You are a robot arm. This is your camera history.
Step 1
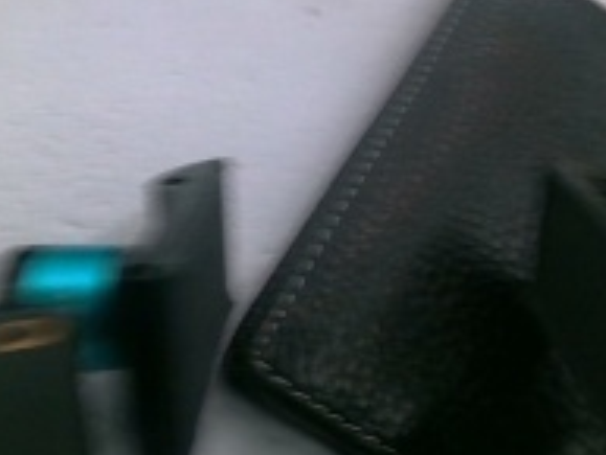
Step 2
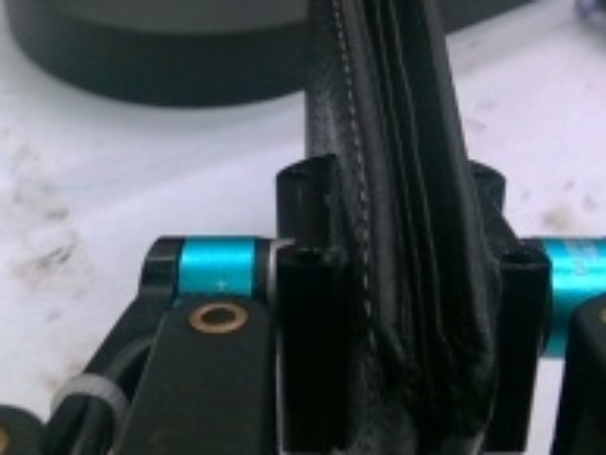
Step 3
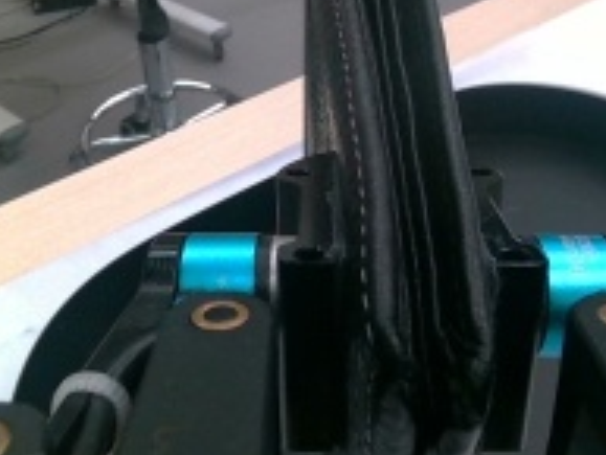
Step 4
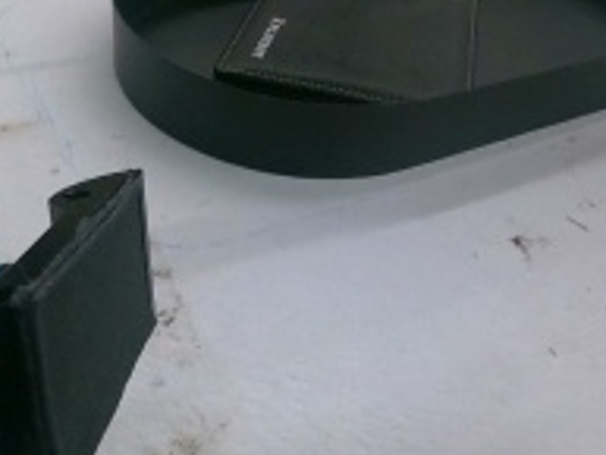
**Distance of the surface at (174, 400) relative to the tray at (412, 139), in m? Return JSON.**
{"result_m": 0.121}

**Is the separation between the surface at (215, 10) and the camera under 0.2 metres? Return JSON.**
{"result": false}

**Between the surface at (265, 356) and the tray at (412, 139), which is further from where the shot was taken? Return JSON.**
{"result": "tray at (412, 139)"}

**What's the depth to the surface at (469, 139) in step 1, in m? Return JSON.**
{"result_m": 0.124}

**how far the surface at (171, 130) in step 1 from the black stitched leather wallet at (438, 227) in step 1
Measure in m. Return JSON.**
{"result_m": 0.050}

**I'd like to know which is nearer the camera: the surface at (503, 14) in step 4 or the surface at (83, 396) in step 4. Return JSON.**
{"result": "surface at (83, 396) in step 4"}

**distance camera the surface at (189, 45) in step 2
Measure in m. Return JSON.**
{"result_m": 0.218}

